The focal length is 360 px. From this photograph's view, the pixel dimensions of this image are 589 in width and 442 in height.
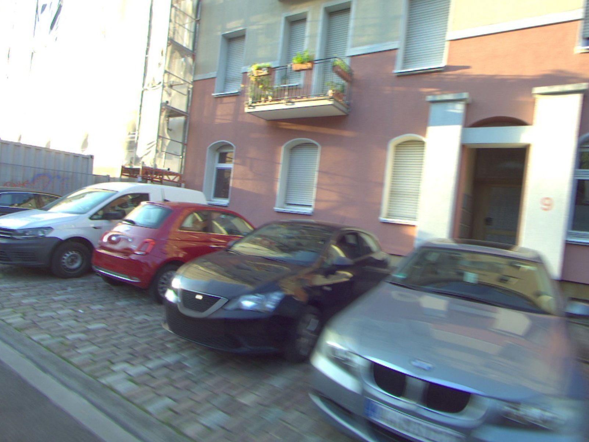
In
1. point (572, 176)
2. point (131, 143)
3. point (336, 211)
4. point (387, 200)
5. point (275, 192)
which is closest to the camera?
point (572, 176)

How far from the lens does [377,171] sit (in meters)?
8.98

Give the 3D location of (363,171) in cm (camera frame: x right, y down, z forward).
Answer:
(177, -121, 918)

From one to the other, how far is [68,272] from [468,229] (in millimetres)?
9149

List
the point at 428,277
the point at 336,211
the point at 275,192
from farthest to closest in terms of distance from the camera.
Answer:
the point at 275,192 → the point at 336,211 → the point at 428,277

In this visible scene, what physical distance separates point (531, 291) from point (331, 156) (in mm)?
6279

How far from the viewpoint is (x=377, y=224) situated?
29.2 ft

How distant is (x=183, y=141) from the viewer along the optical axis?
522 inches

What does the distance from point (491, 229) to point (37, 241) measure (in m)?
9.85

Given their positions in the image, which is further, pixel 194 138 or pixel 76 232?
pixel 194 138

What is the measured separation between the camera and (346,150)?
9516 millimetres

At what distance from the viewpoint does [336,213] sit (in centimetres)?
958

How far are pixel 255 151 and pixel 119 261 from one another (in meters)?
6.63

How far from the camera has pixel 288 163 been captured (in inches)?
433

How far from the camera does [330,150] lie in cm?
977

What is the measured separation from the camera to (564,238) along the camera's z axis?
21.2 feet

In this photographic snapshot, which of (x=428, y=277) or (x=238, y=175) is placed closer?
(x=428, y=277)

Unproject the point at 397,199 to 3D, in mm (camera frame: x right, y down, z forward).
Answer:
(2579, -524, 8977)

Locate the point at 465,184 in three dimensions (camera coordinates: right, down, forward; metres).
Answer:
(4.23, -0.87, 8.73)

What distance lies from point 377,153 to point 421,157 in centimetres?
107

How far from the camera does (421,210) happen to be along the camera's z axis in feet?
26.2

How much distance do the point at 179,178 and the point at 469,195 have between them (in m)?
9.22

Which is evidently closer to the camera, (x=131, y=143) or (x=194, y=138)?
(x=194, y=138)
